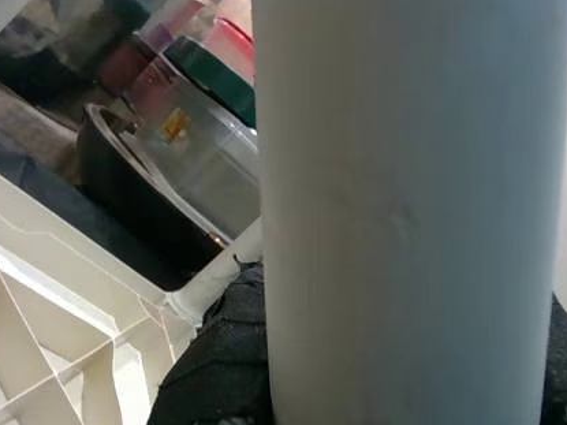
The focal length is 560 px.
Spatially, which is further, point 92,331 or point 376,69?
point 92,331

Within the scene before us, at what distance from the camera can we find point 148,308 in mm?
559

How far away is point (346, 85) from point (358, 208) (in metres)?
0.01

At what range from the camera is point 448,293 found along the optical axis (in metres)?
0.06

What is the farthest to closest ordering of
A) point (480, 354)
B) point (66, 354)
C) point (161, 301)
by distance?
point (161, 301)
point (66, 354)
point (480, 354)

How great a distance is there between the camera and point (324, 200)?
64mm

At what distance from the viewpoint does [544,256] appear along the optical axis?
0.198 feet

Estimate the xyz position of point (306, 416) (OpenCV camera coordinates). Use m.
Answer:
(0.003, 0.022, 0.060)

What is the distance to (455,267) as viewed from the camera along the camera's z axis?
0.06 metres

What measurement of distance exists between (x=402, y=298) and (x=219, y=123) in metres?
0.78

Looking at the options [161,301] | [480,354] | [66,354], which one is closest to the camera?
[480,354]

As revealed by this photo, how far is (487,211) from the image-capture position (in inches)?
2.34

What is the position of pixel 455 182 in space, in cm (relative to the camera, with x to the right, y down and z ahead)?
(1.9, -0.3, 5.9)

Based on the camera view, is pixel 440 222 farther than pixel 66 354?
No

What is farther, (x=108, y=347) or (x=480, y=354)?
(x=108, y=347)

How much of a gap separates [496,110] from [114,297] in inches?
20.24

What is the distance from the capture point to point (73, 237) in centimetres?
54.1

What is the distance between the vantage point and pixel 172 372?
0.07m

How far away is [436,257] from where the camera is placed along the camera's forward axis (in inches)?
2.32

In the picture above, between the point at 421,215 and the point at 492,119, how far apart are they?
1.3 centimetres

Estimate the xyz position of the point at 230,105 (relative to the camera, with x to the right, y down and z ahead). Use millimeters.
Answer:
(-77, -158, 845)
